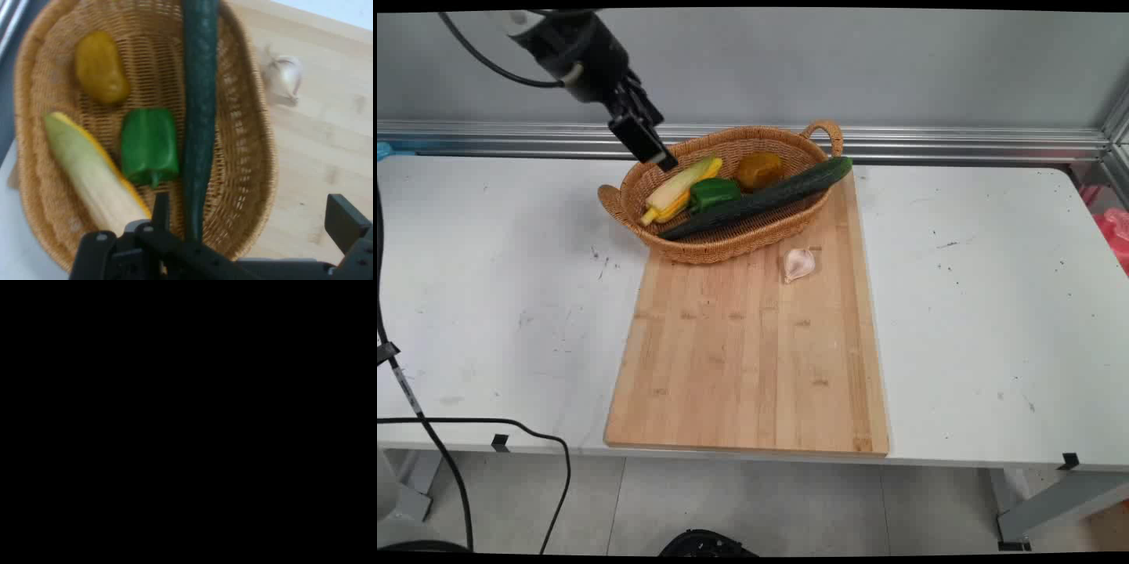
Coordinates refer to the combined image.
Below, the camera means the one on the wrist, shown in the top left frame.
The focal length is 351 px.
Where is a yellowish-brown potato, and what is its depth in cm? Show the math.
Position in the image: (100, 66)
Opposite edges: (88, 35), (110, 104)
Span in pixels = sqrt((110 - 88)^2 + (104 - 35)^2) = 72 px
Real span: about 8.4 cm
Depth = focal length * real span / span in pixels = 351 * 8.4 / 72 = 41.0 cm
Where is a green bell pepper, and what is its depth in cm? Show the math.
Position in the image: (150, 146)
Opposite edges: (148, 108), (150, 187)
Span in pixels = sqrt((150 - 148)^2 + (187 - 108)^2) = 79 px
Real span: about 8.9 cm
Depth = focal length * real span / span in pixels = 351 * 8.9 / 79 = 39.5 cm
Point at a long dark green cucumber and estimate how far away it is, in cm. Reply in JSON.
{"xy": [199, 111], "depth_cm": 35.4}
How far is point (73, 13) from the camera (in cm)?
41.8
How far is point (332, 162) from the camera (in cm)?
43.2
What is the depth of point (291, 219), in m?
0.418
